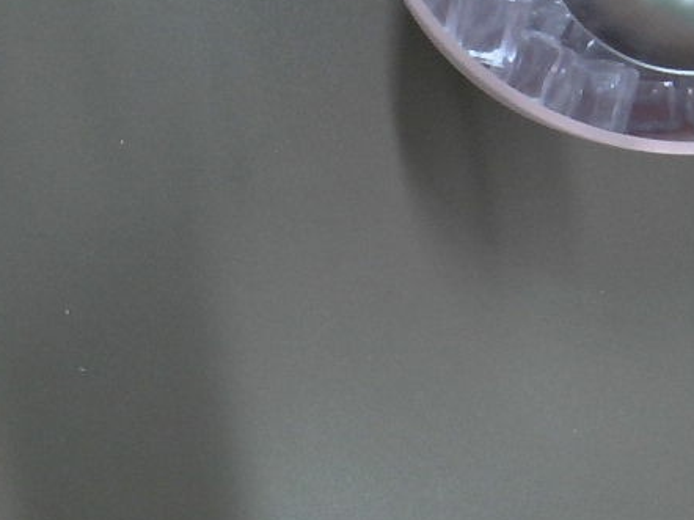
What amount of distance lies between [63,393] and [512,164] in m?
0.213

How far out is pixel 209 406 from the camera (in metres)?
0.309

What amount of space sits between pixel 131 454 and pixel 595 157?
0.766 feet

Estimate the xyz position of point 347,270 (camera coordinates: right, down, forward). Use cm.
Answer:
(0.0, 0.5, 30.7)

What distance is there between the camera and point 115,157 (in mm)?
307

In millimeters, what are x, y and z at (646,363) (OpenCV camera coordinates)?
(127, 44, 306)

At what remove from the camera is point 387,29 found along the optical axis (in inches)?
11.97

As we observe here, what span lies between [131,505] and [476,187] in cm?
19.9

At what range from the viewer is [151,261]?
30.8cm

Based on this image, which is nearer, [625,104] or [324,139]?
[625,104]

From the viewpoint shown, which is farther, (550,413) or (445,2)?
(550,413)

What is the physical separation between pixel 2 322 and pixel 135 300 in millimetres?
57

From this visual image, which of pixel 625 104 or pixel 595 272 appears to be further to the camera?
pixel 595 272

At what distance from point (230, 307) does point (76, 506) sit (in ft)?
0.354

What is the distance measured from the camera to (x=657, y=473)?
0.307 m

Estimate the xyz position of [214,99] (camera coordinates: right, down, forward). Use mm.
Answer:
(-56, -67, 306)

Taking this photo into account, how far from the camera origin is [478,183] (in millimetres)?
305

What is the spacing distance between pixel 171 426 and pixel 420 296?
0.391 feet

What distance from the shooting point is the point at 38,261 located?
1.012ft

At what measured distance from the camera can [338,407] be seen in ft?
1.012

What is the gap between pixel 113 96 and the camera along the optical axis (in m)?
0.306
